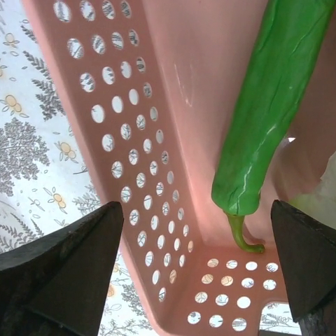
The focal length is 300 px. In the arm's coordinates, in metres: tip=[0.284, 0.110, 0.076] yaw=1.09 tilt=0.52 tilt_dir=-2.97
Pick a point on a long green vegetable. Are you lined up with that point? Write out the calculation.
Long green vegetable: at (269, 105)
Spot straight below the gripper: (219, 172)
Gap right in the image ≈ 0.027 m
Gap up in the image ≈ 0.044 m
Image right, in the arm's axes = (cos(yaw), sin(yaw)) = (cos(1.09), sin(1.09)) = (0.462, 0.887)
Image up, in the arm's axes = (-sin(yaw), cos(yaw)) = (-0.887, 0.462)
Move = gap right · image right + gap up · image up = 0.027 · (0.462, 0.887) + 0.044 · (-0.887, 0.462) = (-0.027, 0.044) m
Target = tip + move = (0.284, 0.110) + (-0.027, 0.044) = (0.257, 0.154) m
Distance to move = √((-0.027)² + 0.044²) = 0.052 m
Lined up (within 0.02 m)? 0.052 ≥ 0.02, so no
